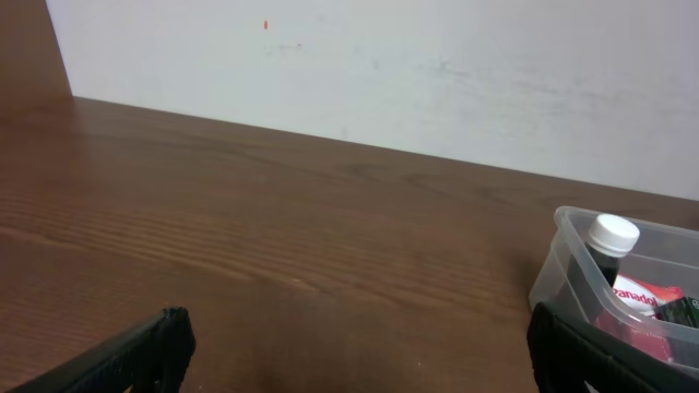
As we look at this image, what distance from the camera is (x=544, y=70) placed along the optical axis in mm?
523

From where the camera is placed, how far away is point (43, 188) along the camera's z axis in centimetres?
39.9

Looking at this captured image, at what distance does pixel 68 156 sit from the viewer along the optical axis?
0.462 metres

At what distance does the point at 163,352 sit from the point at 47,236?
35.5 cm

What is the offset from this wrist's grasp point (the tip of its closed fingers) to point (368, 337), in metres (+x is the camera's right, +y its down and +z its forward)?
(0.014, 0.080, 0.192)

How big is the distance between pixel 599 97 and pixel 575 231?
0.367 metres

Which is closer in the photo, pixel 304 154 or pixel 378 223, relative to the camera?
pixel 378 223

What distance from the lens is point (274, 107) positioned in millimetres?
603

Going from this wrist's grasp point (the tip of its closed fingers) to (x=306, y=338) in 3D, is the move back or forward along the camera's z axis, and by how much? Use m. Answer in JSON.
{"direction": "forward", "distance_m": 0.183}

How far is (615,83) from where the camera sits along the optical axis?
521mm

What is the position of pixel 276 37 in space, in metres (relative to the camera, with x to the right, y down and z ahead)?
(-0.117, -0.246, 0.544)

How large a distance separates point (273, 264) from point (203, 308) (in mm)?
75

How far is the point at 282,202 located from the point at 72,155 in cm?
29.4

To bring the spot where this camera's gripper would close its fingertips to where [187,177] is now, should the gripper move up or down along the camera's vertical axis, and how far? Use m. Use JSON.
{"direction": "up", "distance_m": 0.059}

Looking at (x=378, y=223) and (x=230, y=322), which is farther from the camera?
(x=378, y=223)

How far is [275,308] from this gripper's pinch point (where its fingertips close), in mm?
222

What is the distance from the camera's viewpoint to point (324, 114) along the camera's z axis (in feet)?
1.965

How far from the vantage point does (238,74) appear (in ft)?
1.904

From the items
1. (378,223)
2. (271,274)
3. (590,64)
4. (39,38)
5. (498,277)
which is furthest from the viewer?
(39,38)

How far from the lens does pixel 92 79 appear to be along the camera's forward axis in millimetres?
615

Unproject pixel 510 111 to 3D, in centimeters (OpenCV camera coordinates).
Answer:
(25.0, -13.5, 56.1)

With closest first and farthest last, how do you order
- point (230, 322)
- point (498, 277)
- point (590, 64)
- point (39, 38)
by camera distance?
1. point (230, 322)
2. point (498, 277)
3. point (590, 64)
4. point (39, 38)

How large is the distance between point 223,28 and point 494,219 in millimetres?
491

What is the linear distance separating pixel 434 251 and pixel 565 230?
0.137 metres

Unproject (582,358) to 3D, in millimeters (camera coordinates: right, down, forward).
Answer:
(44, 31, 67)

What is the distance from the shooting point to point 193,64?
0.581m

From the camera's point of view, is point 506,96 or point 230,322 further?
point 506,96
